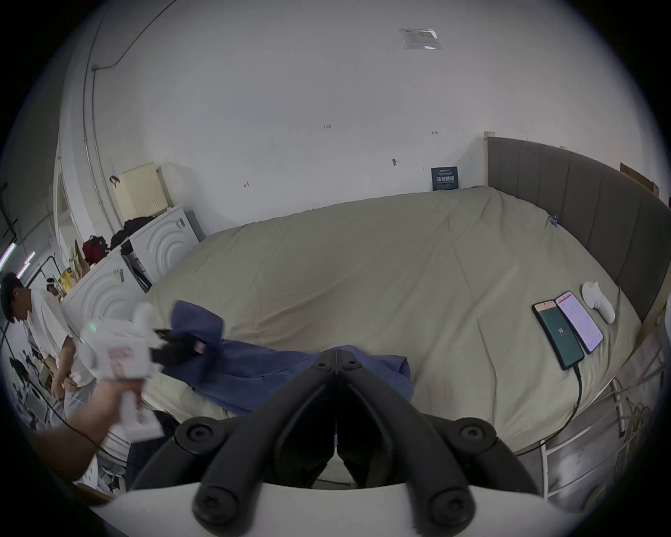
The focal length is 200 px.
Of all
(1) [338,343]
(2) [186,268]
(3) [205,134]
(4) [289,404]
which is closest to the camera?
(4) [289,404]

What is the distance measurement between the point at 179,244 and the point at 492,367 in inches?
69.68

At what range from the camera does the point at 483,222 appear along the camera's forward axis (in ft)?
1.821

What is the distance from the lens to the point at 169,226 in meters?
1.108

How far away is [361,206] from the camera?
0.991 m

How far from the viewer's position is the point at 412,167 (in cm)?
102.1

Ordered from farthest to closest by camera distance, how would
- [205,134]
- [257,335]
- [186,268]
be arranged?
[205,134] > [186,268] > [257,335]

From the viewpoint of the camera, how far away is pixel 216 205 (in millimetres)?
1337

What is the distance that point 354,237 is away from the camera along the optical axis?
0.692 m

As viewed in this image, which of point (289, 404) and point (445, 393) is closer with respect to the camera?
point (289, 404)

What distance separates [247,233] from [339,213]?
54.8 cm

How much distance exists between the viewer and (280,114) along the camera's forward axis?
0.922m

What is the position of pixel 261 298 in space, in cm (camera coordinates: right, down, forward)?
(-20.6, 8.2, 52.6)

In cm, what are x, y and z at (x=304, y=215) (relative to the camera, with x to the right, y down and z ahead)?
(-17.7, -30.2, 108.1)

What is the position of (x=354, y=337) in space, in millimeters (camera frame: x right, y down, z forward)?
(37, 131, 363)

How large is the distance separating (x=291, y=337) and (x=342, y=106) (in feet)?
3.814

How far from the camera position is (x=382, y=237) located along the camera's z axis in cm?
64.7

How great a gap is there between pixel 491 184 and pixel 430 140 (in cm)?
43.4

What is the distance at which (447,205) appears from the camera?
74.3 cm

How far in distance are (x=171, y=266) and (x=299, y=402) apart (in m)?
1.571

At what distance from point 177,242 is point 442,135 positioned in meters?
1.927

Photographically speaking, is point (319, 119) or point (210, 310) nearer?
point (210, 310)
